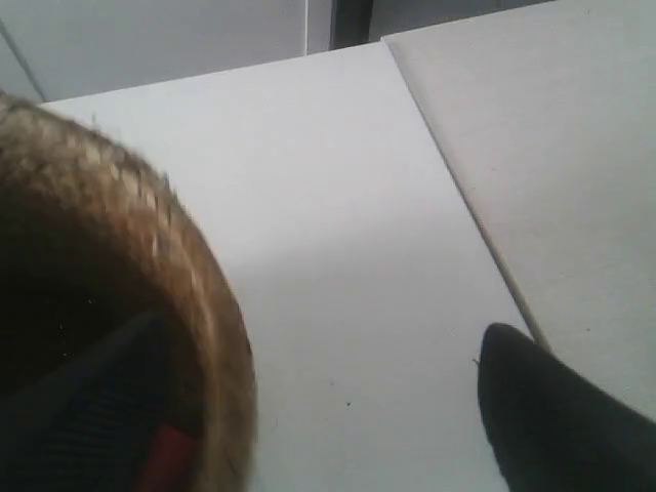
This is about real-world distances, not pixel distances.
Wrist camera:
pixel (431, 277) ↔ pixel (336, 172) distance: 134 millimetres
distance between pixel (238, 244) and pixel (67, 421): 375 millimetres
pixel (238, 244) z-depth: 446 millimetres
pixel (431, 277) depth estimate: 431 millimetres
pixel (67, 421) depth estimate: 73 millimetres
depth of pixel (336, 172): 484 millimetres
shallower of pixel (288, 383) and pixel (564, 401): Pixel (564, 401)
